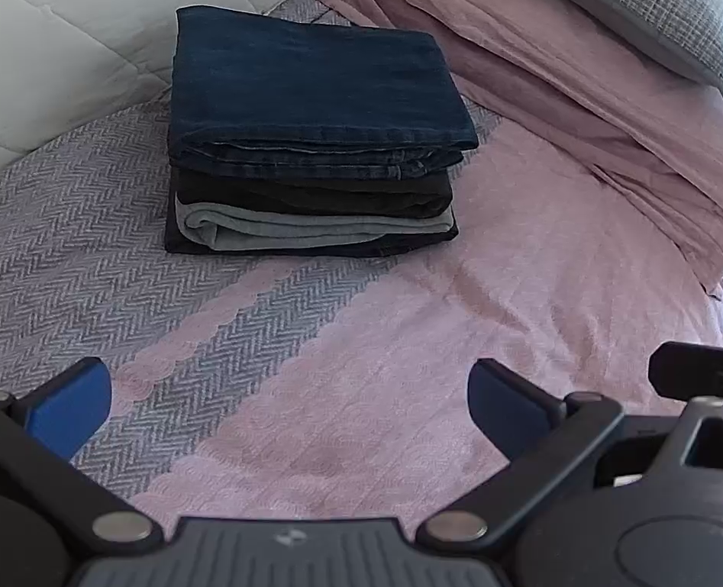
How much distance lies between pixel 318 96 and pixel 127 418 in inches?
13.66

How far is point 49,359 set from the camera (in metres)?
0.450

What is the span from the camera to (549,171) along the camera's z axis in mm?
735

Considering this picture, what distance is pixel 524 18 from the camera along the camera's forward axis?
0.728 meters

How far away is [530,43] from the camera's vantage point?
0.724m

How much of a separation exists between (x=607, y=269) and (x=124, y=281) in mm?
555

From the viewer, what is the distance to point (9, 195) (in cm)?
53.7

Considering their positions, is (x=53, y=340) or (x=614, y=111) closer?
(x=53, y=340)

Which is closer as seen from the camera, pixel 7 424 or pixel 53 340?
pixel 7 424

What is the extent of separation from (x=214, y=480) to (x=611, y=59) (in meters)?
0.717

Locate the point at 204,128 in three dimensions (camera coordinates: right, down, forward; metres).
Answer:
(-0.135, -0.141, 0.465)

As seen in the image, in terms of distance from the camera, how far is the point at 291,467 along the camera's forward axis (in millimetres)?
472

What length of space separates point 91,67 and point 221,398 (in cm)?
42.7

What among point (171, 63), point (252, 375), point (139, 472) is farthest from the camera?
point (171, 63)

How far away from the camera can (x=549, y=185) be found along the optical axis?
28.43 inches

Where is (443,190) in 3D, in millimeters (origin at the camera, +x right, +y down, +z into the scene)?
(82, -100, 552)

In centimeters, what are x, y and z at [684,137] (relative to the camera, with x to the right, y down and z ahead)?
(44.2, -19.4, 66.3)

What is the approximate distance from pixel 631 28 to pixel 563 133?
0.181 metres

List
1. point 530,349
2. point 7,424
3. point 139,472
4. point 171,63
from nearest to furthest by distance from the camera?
point 7,424
point 139,472
point 530,349
point 171,63

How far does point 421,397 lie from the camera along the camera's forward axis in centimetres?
53.4

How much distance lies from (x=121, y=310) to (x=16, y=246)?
0.447ft

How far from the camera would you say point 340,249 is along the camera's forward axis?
600mm

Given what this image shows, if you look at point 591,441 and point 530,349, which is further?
point 530,349
